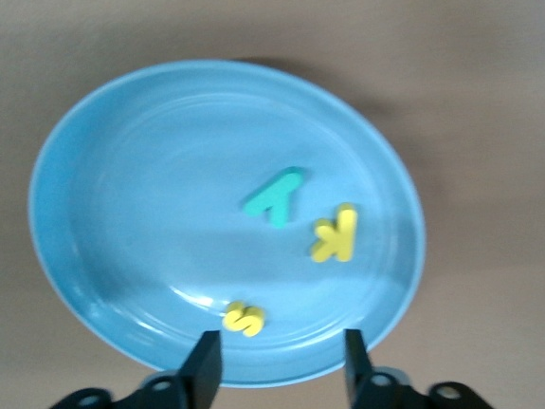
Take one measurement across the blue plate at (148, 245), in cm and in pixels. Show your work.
Real size ≈ 19.1 cm
Opposite edges: (33, 174), (421, 270)
Apparent size = √((421 - 33)² + (270 - 174)²) = 400 px
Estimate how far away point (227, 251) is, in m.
0.210
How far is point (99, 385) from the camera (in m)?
0.278
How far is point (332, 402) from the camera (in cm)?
28.3
